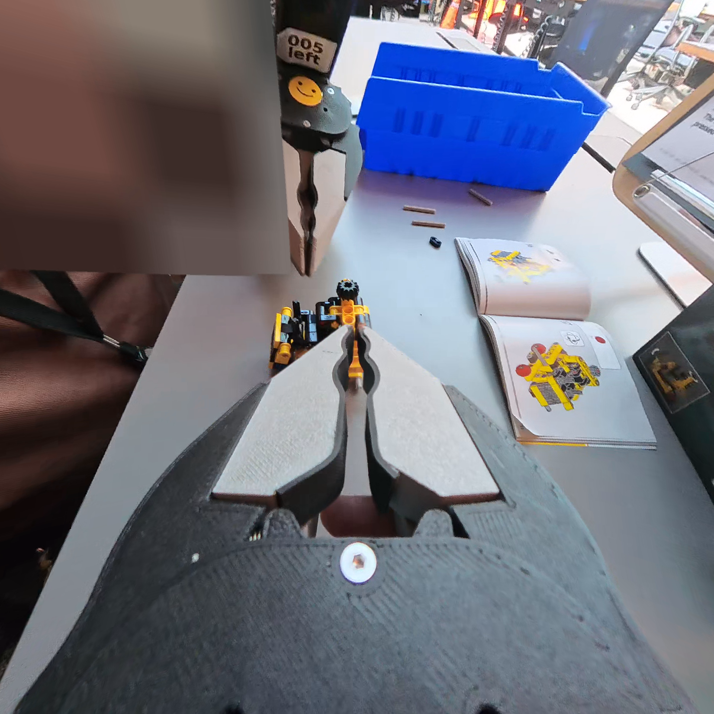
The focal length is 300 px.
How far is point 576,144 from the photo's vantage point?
1.225ft

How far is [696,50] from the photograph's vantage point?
1.46m

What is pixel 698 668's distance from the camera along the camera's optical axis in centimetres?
14.3

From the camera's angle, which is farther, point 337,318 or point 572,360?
point 572,360

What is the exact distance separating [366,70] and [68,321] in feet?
2.99

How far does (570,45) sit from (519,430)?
1.94m

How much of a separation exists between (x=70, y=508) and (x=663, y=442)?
465 mm

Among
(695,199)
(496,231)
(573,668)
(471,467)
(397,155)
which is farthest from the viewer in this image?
(397,155)

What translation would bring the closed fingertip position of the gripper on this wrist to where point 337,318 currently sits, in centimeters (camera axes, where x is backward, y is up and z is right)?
(-3.5, 1.0, -1.2)

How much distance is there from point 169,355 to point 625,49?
1764mm

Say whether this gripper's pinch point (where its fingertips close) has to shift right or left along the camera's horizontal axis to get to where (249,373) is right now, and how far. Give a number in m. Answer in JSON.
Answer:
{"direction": "left", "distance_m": 0.079}

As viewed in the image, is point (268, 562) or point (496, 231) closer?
point (268, 562)

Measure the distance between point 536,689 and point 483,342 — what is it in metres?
0.24

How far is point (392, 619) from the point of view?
0.143ft

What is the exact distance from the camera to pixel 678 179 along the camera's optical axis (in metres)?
0.27

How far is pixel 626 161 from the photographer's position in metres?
0.31

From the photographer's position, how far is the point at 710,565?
16.9cm

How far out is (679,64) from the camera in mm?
3214

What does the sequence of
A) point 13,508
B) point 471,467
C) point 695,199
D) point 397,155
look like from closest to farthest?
1. point 471,467
2. point 13,508
3. point 695,199
4. point 397,155

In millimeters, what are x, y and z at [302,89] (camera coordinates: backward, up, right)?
(-226, 201, -41)

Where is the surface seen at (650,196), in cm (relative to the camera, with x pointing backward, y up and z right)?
(-27.3, 14.6, 26.8)

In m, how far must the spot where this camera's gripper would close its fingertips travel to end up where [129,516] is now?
0.16

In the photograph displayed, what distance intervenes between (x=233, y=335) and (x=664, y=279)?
1.445 feet

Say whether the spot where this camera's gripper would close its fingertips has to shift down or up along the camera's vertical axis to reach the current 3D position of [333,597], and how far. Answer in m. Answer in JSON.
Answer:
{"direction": "down", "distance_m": 0.051}

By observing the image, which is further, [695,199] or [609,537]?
[695,199]

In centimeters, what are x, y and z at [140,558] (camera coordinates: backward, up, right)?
(-5.4, -3.6, -3.9)

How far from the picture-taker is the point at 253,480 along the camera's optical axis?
0.07 metres
